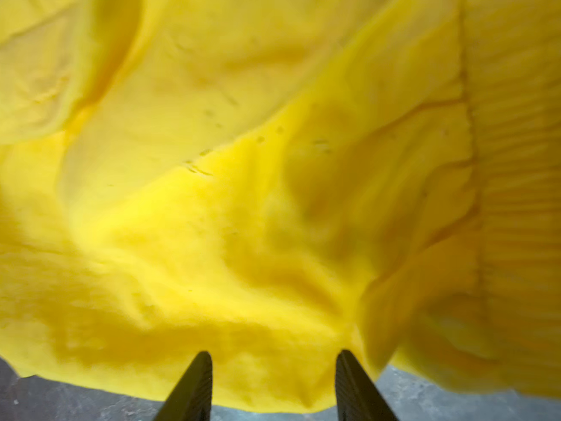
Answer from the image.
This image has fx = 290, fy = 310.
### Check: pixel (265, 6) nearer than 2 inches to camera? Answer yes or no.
no

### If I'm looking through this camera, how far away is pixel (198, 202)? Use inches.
5.5 inches

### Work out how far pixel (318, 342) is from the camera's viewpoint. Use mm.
140 millimetres

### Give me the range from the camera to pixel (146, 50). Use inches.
5.0 inches

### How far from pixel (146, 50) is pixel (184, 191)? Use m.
0.062 metres

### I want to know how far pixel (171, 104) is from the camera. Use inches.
4.7 inches

